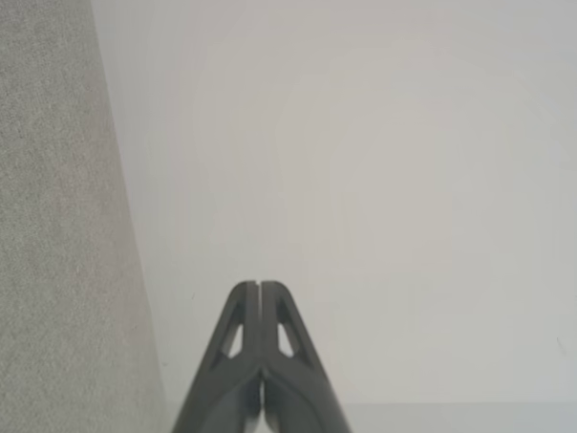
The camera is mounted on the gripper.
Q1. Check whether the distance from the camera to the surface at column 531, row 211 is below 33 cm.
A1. No.

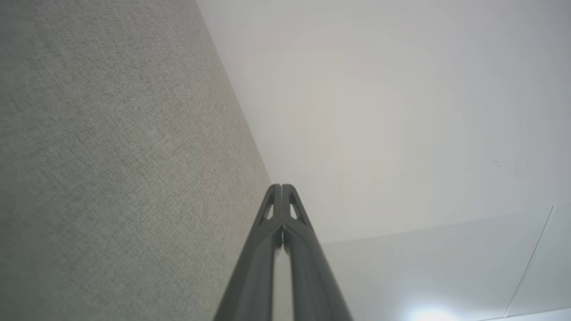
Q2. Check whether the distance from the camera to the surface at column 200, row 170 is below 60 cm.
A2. Yes.

